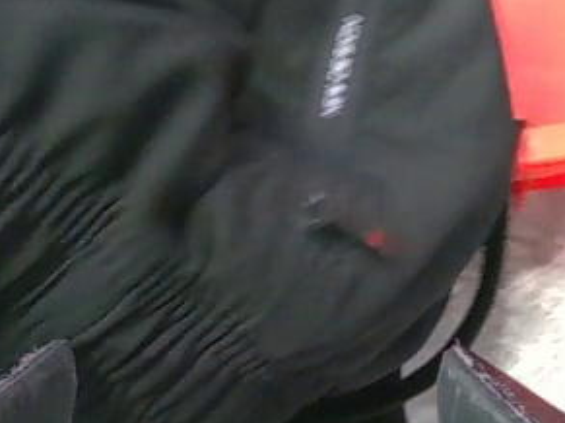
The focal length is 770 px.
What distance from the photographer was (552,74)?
0.327m

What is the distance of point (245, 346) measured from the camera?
184 mm

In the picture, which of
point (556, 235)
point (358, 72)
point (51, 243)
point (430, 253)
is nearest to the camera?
point (51, 243)

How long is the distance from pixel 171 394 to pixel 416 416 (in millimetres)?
149

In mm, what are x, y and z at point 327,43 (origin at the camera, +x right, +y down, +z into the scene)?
(14, -51, 237)

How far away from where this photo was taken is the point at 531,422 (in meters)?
0.100

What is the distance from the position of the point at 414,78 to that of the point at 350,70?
1.9cm

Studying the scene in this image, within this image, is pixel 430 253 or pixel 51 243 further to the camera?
pixel 430 253

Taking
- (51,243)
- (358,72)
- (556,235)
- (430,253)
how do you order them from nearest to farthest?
(51,243)
(430,253)
(358,72)
(556,235)

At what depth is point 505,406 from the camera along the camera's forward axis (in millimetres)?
107

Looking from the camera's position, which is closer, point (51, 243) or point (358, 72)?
point (51, 243)

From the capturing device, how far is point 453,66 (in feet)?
0.764

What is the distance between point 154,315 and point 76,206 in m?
0.031

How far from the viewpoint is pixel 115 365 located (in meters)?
0.177

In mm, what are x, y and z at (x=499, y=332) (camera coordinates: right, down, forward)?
(87, 49, 303)

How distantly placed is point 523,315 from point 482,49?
0.389 ft

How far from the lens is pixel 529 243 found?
311mm

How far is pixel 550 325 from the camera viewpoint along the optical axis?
0.300 metres

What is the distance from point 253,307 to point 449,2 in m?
0.119

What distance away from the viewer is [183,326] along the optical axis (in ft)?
0.593

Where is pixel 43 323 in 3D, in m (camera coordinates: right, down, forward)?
(-0.056, 0.026, 0.176)

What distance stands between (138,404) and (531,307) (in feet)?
0.600
